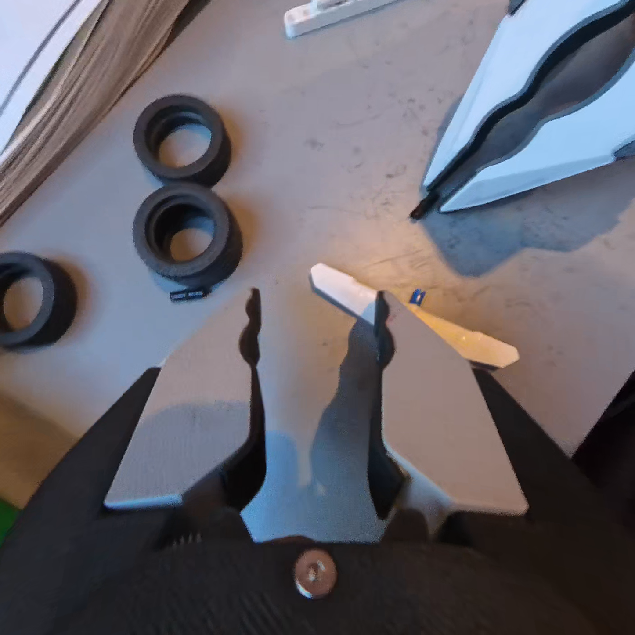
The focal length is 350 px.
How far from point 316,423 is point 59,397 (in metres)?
0.120

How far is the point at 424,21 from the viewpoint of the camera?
0.611ft

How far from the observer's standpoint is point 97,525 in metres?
0.058

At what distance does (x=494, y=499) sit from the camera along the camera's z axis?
0.062m

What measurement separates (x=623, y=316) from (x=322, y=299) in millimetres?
141

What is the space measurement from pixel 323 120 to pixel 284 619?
0.193 meters

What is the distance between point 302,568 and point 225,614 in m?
0.011

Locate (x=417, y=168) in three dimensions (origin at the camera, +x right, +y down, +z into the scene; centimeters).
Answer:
(5.0, -7.3, 17.6)

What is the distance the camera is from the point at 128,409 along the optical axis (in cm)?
8.0

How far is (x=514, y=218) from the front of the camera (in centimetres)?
17.2

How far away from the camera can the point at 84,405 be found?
16.4cm

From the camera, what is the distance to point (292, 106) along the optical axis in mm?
182

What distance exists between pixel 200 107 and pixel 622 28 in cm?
21.5

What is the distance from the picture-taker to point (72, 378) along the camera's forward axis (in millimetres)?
166

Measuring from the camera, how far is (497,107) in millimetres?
137

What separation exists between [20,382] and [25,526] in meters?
0.141

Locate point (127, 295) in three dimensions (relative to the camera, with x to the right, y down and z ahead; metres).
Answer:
(-0.091, -0.010, 0.171)

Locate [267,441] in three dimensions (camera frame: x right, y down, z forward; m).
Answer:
(-0.023, 0.057, 0.161)
